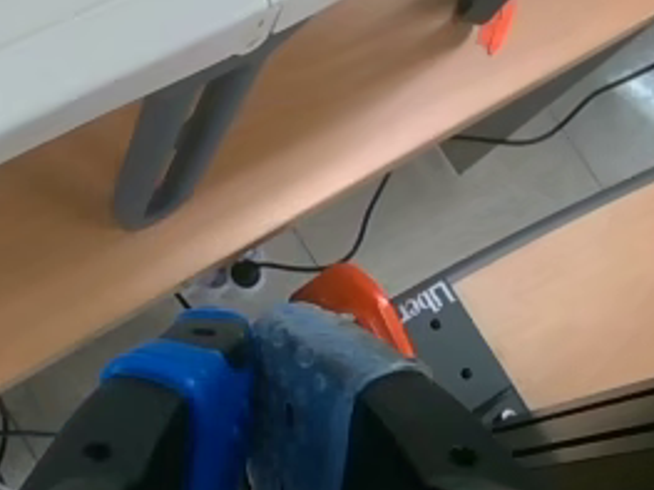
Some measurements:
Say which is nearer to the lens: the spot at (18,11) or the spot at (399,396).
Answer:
The spot at (399,396).
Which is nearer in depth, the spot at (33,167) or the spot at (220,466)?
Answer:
The spot at (220,466).
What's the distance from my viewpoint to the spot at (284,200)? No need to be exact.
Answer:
55 cm.
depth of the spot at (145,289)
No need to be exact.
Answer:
50 cm.
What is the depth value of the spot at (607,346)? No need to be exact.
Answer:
57 cm.
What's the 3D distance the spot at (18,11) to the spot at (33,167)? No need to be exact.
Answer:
23 cm.
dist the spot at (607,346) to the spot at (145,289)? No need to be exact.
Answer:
26 cm.
